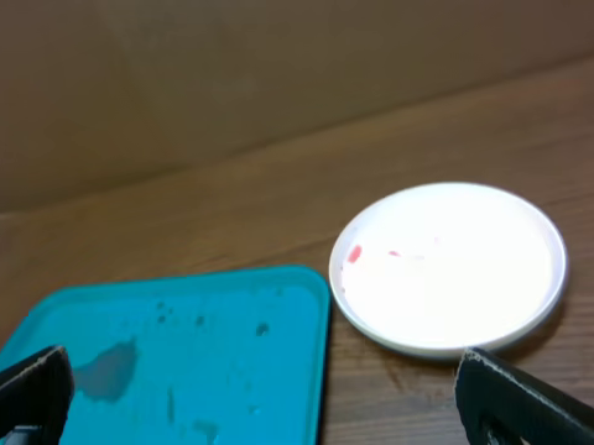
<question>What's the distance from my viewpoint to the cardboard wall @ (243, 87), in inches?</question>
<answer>I'd say 23.6 inches.</answer>
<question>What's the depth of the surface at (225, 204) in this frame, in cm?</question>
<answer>The depth is 57.5 centimetres.</answer>
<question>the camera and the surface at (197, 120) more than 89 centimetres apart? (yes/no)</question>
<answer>no</answer>
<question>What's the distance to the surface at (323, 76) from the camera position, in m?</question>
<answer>The surface at (323, 76) sits about 0.582 metres away.</answer>
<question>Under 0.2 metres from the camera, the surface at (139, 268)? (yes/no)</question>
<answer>no</answer>
